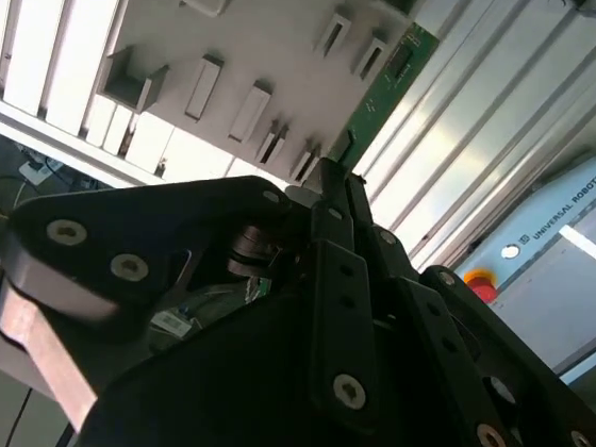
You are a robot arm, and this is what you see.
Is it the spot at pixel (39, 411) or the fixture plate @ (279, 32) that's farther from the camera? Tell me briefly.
It would be the spot at pixel (39, 411).
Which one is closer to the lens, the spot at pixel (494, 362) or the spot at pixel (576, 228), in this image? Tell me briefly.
I'd say the spot at pixel (494, 362).
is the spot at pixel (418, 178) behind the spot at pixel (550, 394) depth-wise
yep
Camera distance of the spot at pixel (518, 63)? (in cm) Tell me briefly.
About 34.7 cm from the camera.
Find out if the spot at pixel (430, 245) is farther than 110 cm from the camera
nope
